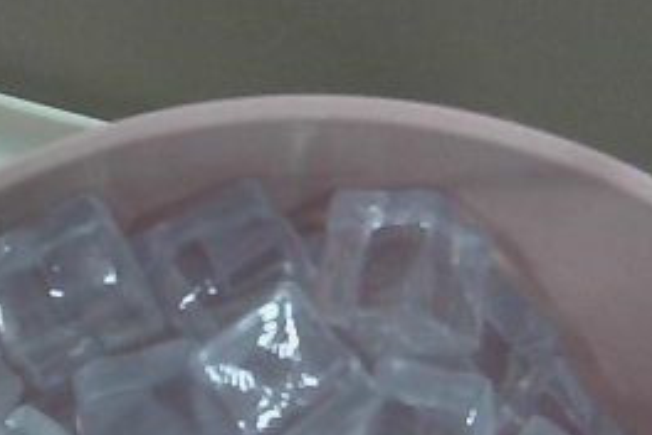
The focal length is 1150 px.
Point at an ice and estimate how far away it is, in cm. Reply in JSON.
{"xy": [277, 371], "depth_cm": 18.7}
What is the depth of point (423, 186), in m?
0.169
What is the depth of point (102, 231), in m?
0.172
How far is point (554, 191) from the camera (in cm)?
16.1
